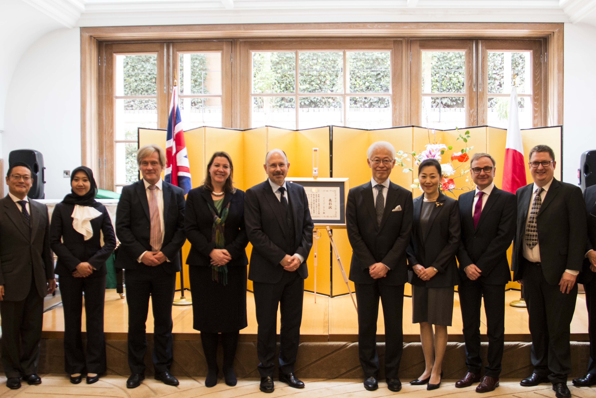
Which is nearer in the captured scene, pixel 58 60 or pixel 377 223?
pixel 377 223

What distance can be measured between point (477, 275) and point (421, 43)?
172 inches

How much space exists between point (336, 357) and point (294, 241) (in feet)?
3.20

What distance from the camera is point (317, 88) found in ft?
21.6

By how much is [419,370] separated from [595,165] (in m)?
3.58

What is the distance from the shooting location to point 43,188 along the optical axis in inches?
239

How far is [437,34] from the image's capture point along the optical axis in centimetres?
633

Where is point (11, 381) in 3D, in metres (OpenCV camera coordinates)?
(-2.06, 1.32, 3.31)

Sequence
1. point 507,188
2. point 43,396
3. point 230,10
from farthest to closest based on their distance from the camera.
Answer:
point 230,10 > point 507,188 > point 43,396

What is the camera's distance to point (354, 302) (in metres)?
4.58

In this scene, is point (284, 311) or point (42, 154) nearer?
point (284, 311)

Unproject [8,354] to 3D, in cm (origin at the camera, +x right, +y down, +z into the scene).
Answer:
(-211, 113, 336)

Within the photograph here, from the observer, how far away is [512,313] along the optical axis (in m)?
4.27

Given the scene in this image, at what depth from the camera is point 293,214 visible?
3.26m

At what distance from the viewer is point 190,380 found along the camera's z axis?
3409mm

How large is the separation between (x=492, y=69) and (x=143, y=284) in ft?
18.4

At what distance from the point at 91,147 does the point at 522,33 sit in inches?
243

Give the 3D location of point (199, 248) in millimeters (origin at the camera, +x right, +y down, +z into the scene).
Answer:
(-682, 347, 3190)

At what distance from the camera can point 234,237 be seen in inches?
130

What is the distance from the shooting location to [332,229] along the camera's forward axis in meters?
4.82

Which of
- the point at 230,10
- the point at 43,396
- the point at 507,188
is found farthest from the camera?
the point at 230,10

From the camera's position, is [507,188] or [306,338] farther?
[507,188]

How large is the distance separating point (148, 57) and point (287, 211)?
15.2ft
